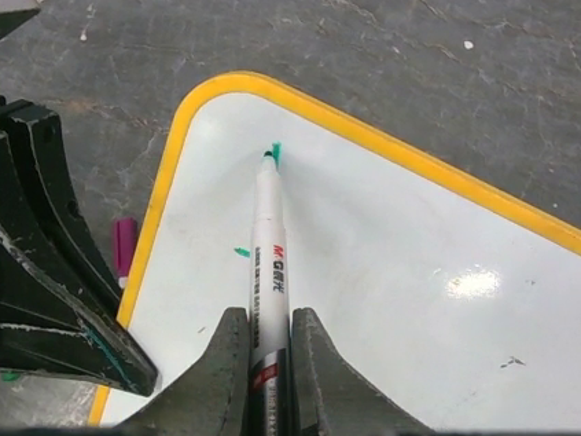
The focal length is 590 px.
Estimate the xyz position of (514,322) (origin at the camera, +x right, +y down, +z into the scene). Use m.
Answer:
(0.074, 0.034, 0.194)

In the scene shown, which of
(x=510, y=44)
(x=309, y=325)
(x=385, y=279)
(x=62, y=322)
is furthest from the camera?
(x=510, y=44)

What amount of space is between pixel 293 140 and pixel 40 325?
13.4cm

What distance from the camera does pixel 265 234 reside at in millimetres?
150

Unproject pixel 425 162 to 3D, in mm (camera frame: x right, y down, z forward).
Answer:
(41, -16, 181)

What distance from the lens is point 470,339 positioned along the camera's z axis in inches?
7.91

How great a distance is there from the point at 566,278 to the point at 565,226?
17 mm

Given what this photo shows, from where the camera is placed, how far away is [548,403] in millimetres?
201

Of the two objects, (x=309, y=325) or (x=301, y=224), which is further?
(x=301, y=224)

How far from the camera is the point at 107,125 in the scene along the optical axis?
0.426 m

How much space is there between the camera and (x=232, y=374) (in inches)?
3.85

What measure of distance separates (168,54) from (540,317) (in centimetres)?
34.2

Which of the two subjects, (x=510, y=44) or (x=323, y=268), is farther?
(x=510, y=44)

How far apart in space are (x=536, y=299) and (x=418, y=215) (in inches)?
1.82

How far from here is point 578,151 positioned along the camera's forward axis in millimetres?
431

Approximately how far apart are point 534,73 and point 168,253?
0.342 m

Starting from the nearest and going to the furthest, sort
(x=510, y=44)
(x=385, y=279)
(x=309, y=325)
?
(x=309, y=325), (x=385, y=279), (x=510, y=44)

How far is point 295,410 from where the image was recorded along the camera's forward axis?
88mm

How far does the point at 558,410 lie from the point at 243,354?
0.471 ft

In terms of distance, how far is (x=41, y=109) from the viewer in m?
0.241

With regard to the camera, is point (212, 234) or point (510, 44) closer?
point (212, 234)

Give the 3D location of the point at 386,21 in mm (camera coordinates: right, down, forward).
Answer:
(73, -148, 457)

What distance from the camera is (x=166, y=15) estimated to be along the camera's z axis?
1.486ft
